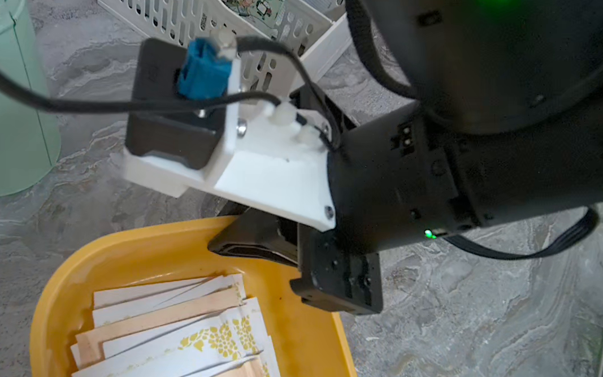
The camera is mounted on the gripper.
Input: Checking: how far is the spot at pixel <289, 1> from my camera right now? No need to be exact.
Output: Measured from the camera, the spot at pixel <289, 1> is 41 centimetres away.
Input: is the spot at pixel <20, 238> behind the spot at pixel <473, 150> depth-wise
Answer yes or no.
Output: Yes
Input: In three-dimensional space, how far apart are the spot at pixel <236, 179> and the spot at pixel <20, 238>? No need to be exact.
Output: The distance separating the spot at pixel <236, 179> and the spot at pixel <20, 238> is roughly 24 centimetres.
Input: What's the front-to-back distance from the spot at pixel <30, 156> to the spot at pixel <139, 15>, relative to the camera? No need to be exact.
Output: The extra depth of the spot at pixel <139, 15> over the spot at pixel <30, 156> is 14 centimetres.
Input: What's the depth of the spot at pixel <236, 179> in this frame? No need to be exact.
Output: Looking through the camera, the spot at pixel <236, 179> is about 13 centimetres away.
